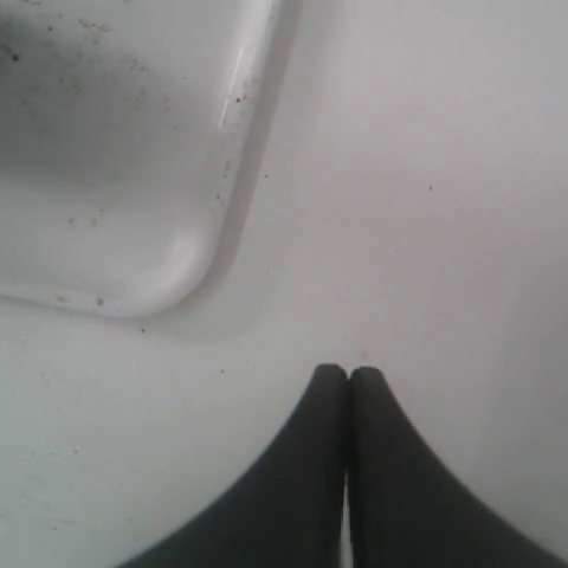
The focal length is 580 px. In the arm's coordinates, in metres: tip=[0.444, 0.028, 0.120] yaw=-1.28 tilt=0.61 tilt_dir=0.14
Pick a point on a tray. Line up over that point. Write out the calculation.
Tray: at (111, 105)
Spot straight below the gripper: (310, 410)
Offset right in the picture ≈ -0.087 m
Offset up in the picture ≈ 0.123 m
Picture right, in the arm's axes = (cos(yaw), sin(yaw)) = (cos(-1.28), sin(-1.28)) = (0.287, -0.958)
Picture up, in the arm's axes = (-sin(yaw), cos(yaw)) = (0.958, 0.287)
Move = offset right · picture right + offset up · picture up = -0.087 · (0.287, -0.958) + 0.123 · (0.958, 0.287) = (0.093, 0.119) m
Goal = tip + move = (0.444, 0.028) + (0.093, 0.119) = (0.537, 0.147) m
Distance to move = √(0.093² + 0.119²) = 0.151 m
Lined up before moving (within 0.02 m)? 0.151 ≥ 0.02, so no
